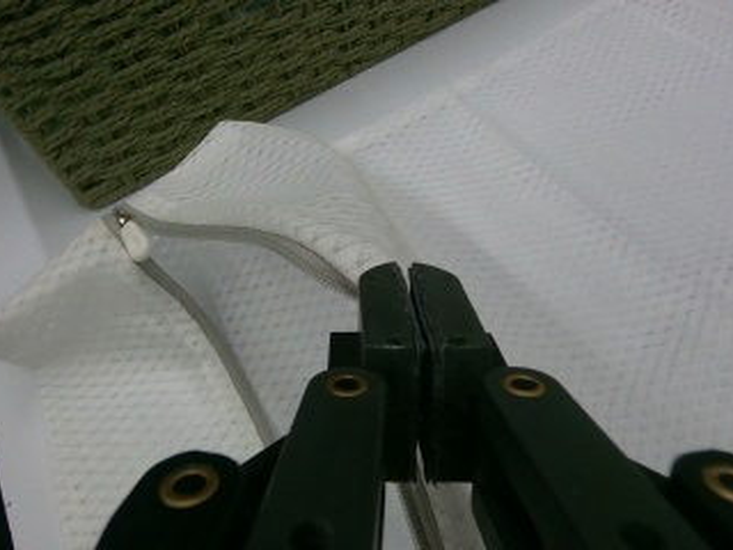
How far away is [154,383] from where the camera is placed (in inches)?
8.79

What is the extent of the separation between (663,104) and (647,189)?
67 millimetres

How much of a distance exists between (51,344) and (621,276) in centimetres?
26.2

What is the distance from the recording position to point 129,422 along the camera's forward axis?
215 millimetres

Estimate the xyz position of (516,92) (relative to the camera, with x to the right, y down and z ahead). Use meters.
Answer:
(0.091, -0.111, 0.303)

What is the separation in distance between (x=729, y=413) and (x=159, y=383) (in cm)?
23.7

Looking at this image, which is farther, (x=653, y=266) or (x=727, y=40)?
(x=727, y=40)

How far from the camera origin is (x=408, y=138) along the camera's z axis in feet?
0.95

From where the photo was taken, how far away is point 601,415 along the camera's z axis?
0.650ft

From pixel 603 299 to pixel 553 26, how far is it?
210 mm

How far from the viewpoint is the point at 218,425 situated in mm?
210

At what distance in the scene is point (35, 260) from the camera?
27.1 centimetres

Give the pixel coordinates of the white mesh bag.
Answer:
(610, 207)

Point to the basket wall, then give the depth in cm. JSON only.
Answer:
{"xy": [175, 79], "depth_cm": 26.1}

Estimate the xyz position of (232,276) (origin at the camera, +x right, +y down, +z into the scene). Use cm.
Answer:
(-6.6, 0.1, 24.4)

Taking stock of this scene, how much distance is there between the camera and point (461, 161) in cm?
27.7

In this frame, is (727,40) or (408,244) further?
(727,40)

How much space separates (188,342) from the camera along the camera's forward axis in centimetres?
22.7

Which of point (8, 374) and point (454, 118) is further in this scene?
point (454, 118)
